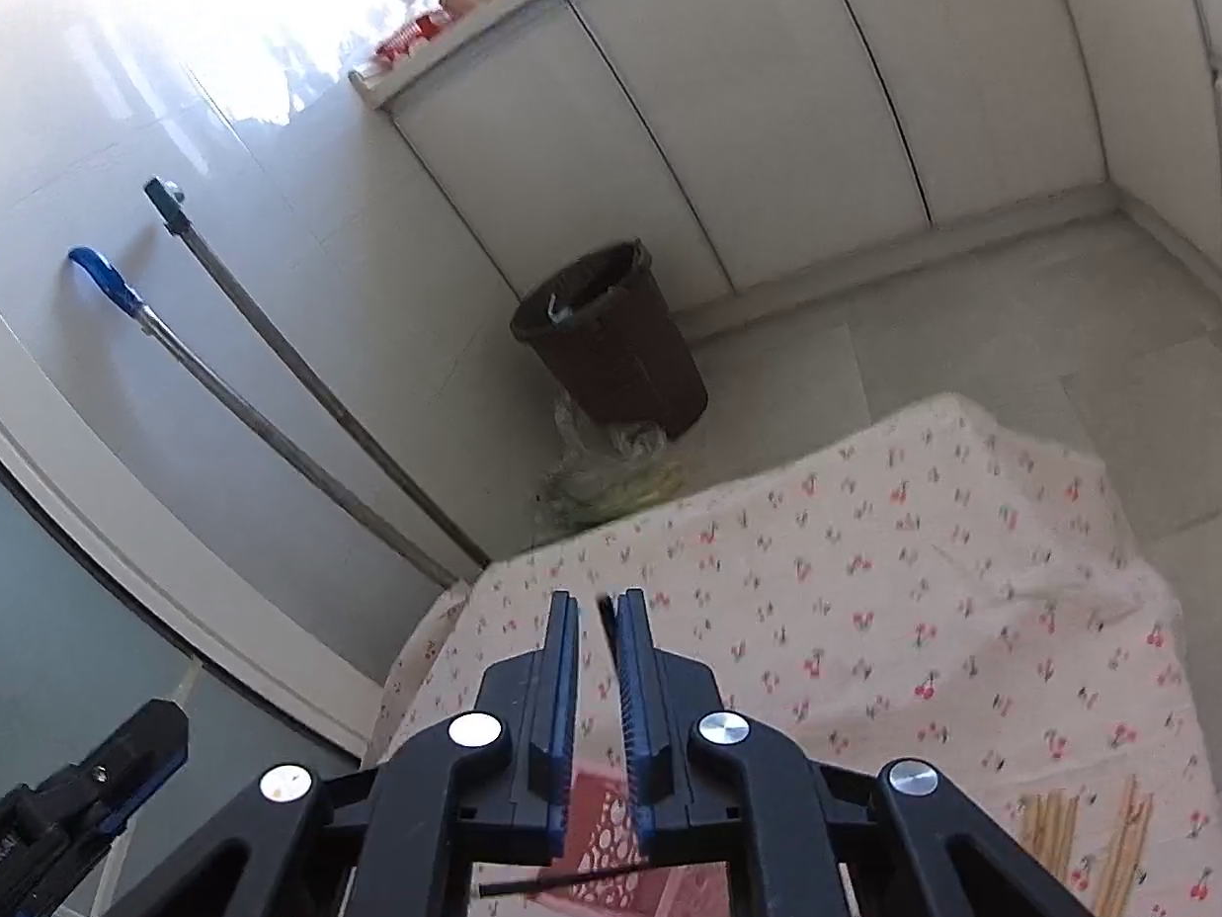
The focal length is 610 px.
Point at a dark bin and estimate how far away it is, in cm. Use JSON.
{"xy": [597, 319], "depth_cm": 87.3}
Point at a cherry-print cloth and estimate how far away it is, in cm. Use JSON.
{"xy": [942, 592], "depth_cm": 32.6}
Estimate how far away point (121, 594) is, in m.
0.360
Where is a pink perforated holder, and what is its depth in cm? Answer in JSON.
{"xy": [680, 899], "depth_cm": 20.5}
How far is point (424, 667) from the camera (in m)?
0.587
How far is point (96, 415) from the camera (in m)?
0.445
